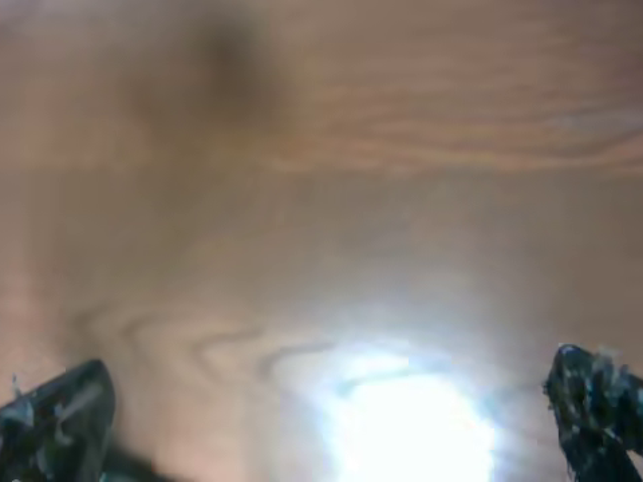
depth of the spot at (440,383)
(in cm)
Its depth is about 40.8 centimetres.
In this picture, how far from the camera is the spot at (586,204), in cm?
About 36.4 centimetres.
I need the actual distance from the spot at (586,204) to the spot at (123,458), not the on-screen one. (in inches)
About 24.1 inches apart.
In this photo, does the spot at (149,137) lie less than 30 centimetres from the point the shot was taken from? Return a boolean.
false
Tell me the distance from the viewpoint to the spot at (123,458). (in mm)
Around 567 millimetres.
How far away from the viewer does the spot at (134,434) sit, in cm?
Around 56.1 centimetres.
